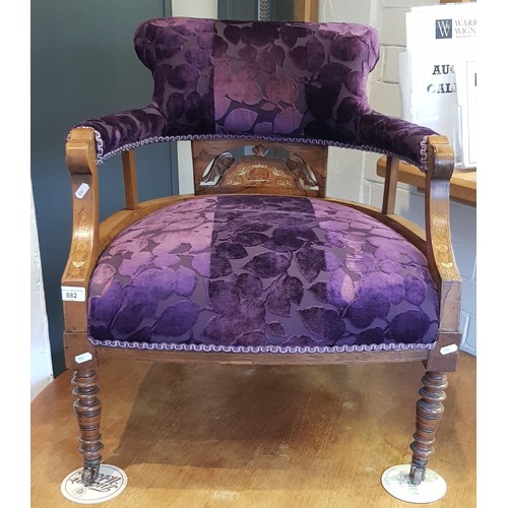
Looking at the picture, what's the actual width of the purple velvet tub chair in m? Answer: About 0.58 m
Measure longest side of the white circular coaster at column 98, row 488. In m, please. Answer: About 0.09 m
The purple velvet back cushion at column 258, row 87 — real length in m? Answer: About 0.57 m
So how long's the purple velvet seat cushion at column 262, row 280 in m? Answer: About 0.45 m
